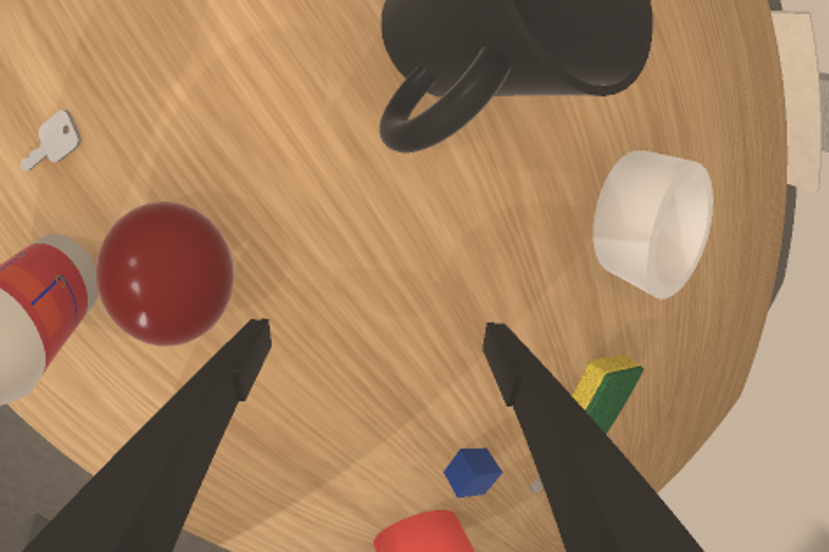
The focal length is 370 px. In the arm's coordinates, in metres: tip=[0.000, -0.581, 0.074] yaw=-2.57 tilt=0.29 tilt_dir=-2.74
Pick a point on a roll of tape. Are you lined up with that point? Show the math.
Roll of tape: pixel (640, 214)
Where the gripper would land: (339, 262)
Offset right in the image ~ 0.170 m
Offset up in the image ~ 0.025 m
Image right, in the arm's axes = (cos(yaw), sin(yaw)) = (cos(-2.57), sin(-2.57)) = (-0.841, -0.541)
Image up, in the arm's axes = (-sin(yaw), cos(yaw)) = (0.541, -0.841)
Move = offset right * image right + offset up * image up = 0.170 * (-0.841, -0.541) + 0.025 * (0.541, -0.841) = (-0.129, -0.113) m
Target = tip + move = (0.000, -0.581) + (-0.129, -0.113) = (-0.129, -0.694) m
Length of the move = sqrt((-0.129)**2 + (-0.113)**2) = 0.171 m
Lined up (within 0.02 m)? 0.171 >= 0.02, so no
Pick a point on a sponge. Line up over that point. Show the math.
Sponge: pixel (607, 388)
Where the gripper would land: (339, 262)
Offset right in the image ~ 0.208 m
Offset up in the image ~ -0.123 m
Image right, in the arm's axes = (cos(yaw), sin(yaw)) = (cos(-2.57), sin(-2.57)) = (-0.841, -0.541)
Image up, in the arm's axes = (-sin(yaw), cos(yaw)) = (0.541, -0.841)
Move = offset right * image right + offset up * image up = 0.208 * (-0.841, -0.541) + (-0.123) * (0.541, -0.841) = (-0.241, -0.009) m
Target = tip + move = (0.000, -0.581) + (-0.241, -0.009) = (-0.241, -0.590) m
Length of the move = sqrt((-0.241)**2 + (-0.009)**2) = 0.241 m
Lined up already (within 0.02 m)? 0.241 >= 0.02, so no
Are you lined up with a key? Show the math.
Key: pixel (55, 141)
Where the gripper would land: (339, 262)
Offset right in the image ~ -0.132 m
Offset up in the image ~ 0.071 m
Image right, in the arm's axes = (cos(yaw), sin(yaw)) = (cos(-2.57), sin(-2.57)) = (-0.841, -0.541)
Image up, in the arm's axes = (-sin(yaw), cos(yaw)) = (0.541, -0.841)
Move = offset right * image right + offset up * image up = -0.132 * (-0.841, -0.541) + 0.071 * (0.541, -0.841) = (0.149, 0.012) m
Target = tip + move = (0.000, -0.581) + (0.149, 0.012) = (0.149, -0.569) m
Length of the move = sqrt(0.149**2 + 0.012**2) = 0.149 m
Lined up (within 0.02 m)? 0.149 >= 0.02, so no
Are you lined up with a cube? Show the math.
Cube: pixel (472, 472)
Where the gripper would land: (339, 262)
Offset right in the image ~ 0.089 m
Offset up in the image ~ -0.170 m
Image right, in the arm's axes = (cos(yaw), sin(yaw)) = (cos(-2.57), sin(-2.57)) = (-0.841, -0.541)
Image up, in the arm's axes = (-sin(yaw), cos(yaw)) = (0.541, -0.841)
Move = offset right * image right + offset up * image up = 0.089 * (-0.841, -0.541) + (-0.170) * (0.541, -0.841) = (-0.167, 0.095) m
Target = tip + move = (0.000, -0.581) + (-0.167, 0.095) = (-0.167, -0.486) m
Length of the move = sqrt((-0.167)**2 + 0.095**2) = 0.192 m
Lined up (within 0.02 m)? 0.192 >= 0.02, so no
